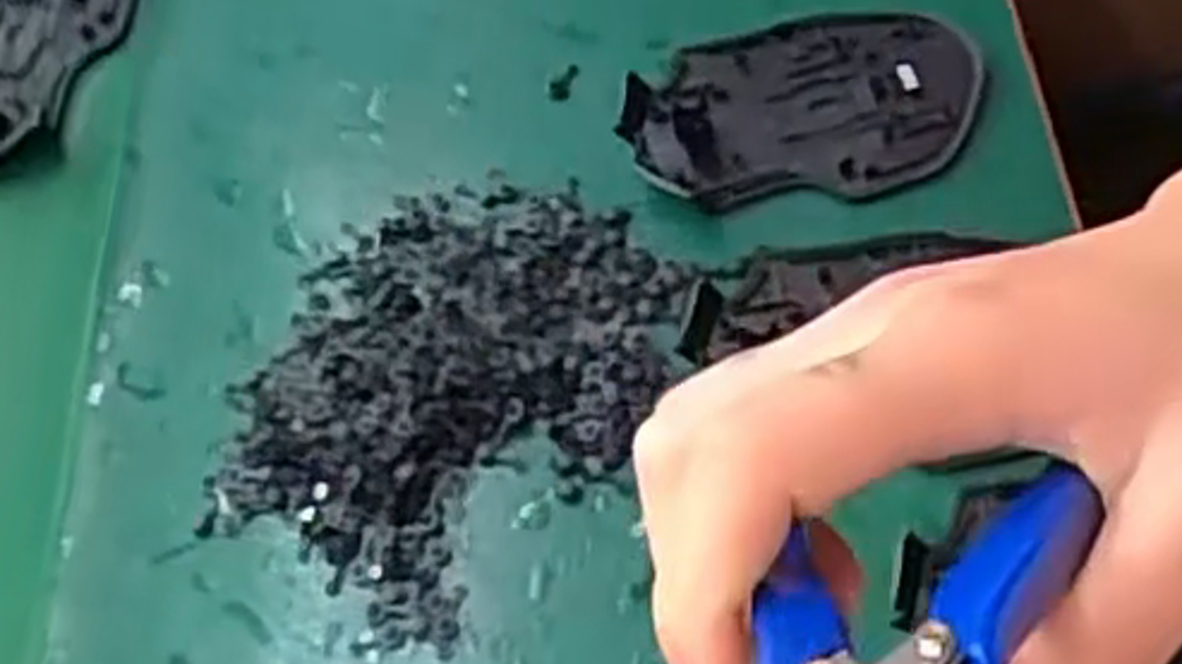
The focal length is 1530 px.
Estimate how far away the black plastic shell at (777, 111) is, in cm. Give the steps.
Edges: (615, 128), (983, 100)
Real size ≈ 11.9 cm
Size in pixels = √((983 - 615)² + (128 - 100)²) = 369 px
Depth = focal length × real size / size in pixels = 1530 × 11.9 / 369 = 49.3 cm
